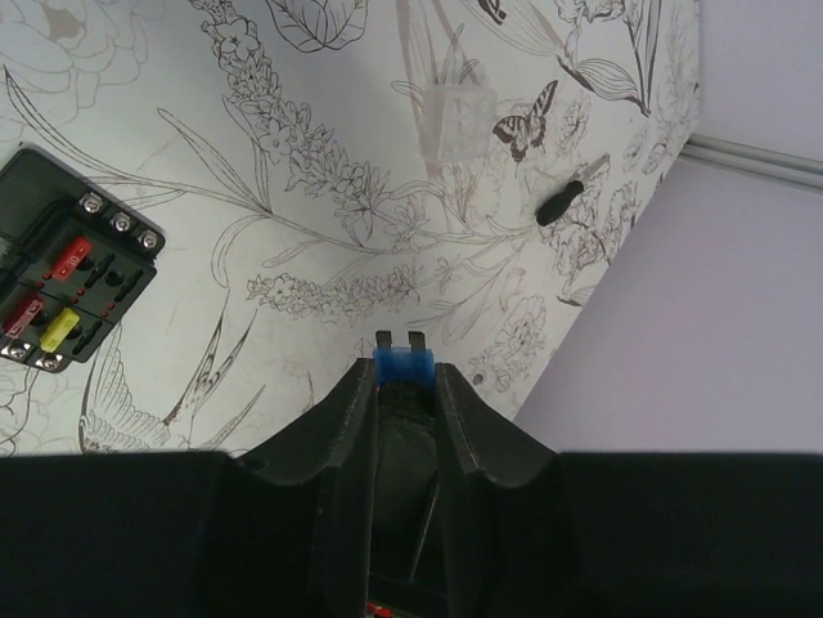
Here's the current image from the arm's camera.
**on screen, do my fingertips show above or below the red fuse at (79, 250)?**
below

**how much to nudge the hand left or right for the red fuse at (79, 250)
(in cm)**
left 13.2

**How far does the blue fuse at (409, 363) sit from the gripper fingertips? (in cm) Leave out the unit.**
0.6

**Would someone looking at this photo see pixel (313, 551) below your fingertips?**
yes

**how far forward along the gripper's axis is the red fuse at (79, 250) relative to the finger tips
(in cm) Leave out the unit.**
7.0

